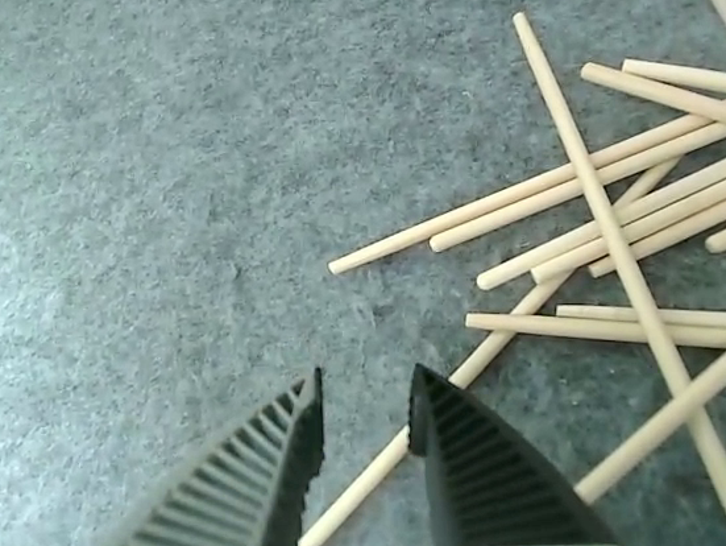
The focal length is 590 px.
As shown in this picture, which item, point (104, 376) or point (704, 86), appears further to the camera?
point (104, 376)

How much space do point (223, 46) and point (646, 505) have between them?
251 millimetres

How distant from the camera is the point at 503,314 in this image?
18.3 cm

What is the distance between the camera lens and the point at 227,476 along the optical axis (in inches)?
3.76

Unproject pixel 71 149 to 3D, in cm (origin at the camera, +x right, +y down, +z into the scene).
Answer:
(-13.7, -5.8, 28.5)

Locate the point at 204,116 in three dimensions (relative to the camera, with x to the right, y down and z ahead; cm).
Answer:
(-7.0, -6.9, 26.6)

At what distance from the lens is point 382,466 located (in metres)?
0.18

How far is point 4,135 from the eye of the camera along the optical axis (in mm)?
305

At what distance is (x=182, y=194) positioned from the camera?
251 mm

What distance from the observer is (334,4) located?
27.2 cm

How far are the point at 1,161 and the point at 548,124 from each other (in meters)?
0.26

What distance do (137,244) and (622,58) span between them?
0.20 metres

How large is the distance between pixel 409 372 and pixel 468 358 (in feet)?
0.07

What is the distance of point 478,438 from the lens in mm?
106

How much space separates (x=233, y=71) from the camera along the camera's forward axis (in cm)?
27.2

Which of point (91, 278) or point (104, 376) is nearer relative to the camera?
point (104, 376)

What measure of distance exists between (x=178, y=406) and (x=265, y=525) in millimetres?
138

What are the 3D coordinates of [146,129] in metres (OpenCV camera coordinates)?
(-0.098, -0.065, 0.274)

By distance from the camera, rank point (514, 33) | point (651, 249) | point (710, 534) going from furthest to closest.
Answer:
1. point (514, 33)
2. point (651, 249)
3. point (710, 534)

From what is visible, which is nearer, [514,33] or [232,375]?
[232,375]

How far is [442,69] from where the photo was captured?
0.780ft

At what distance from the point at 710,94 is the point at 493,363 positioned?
0.373ft

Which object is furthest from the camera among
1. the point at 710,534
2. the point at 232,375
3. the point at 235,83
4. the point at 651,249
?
the point at 235,83
